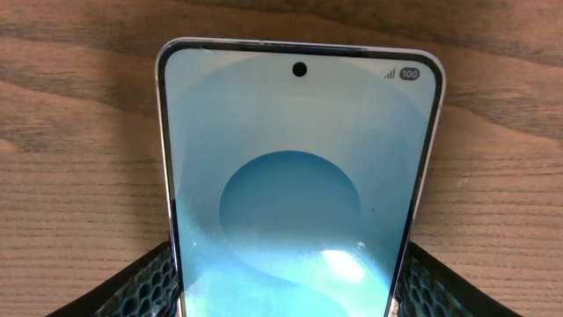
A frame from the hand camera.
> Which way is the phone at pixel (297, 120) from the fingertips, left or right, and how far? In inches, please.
0.2 inches right.
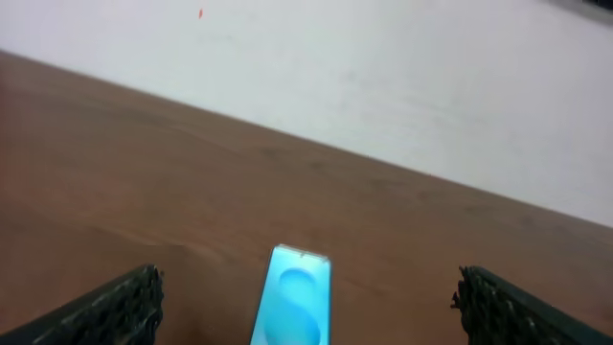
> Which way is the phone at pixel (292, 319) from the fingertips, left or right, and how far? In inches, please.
0.6 inches left.
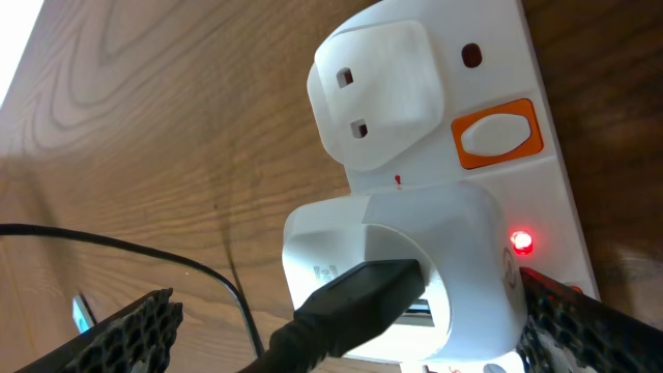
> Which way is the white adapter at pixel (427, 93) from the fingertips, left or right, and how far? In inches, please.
1.1 inches right.
